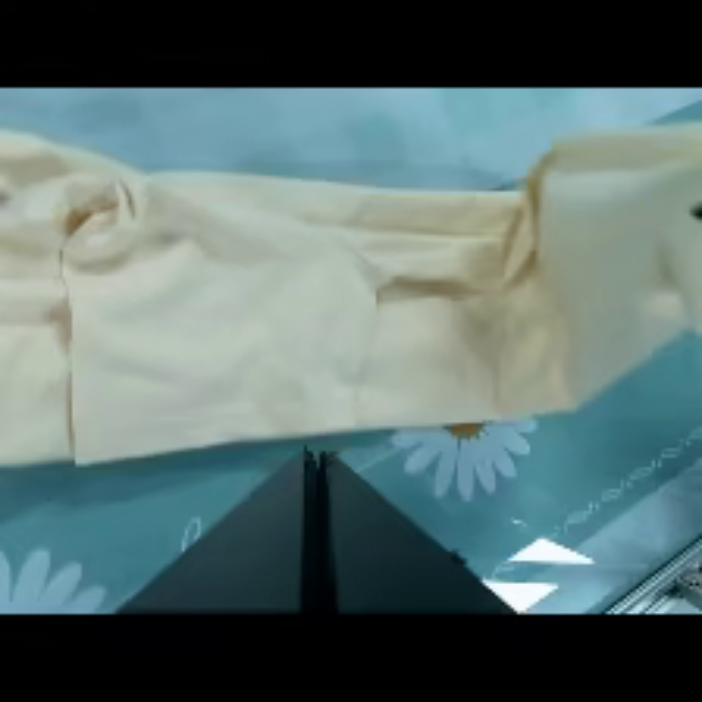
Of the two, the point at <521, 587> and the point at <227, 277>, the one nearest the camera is the point at <227, 277>.
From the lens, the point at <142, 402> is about 42 centimeters away.
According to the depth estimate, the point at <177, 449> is 43 centimeters from the camera.
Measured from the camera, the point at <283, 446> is 46 centimeters away.
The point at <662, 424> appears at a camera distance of 59 centimeters.
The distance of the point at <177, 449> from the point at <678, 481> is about 40 centimeters.
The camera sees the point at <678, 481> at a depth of 59 centimeters.
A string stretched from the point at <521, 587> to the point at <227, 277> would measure 29 centimeters.
